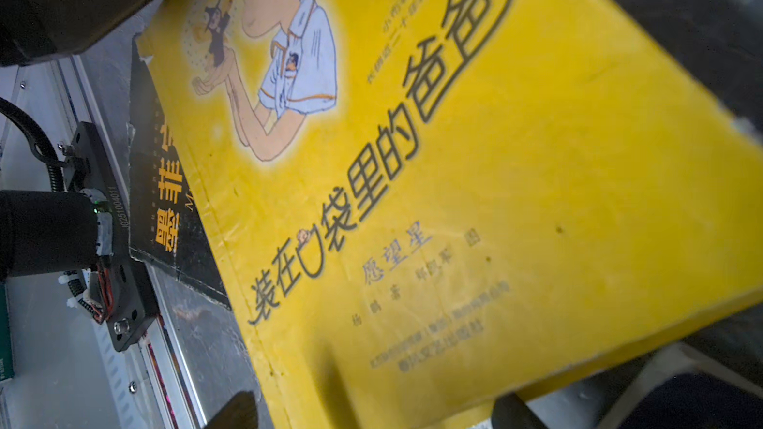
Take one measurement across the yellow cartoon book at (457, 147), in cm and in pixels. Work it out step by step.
True size ≈ 15.9 cm
Edge pixels: (208, 236), (681, 68)
Size in pixels = sqrt((681 - 208)^2 + (236 - 68)^2) = 502 px
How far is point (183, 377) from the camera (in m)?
0.243
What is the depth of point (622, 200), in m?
0.063
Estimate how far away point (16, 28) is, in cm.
10.7
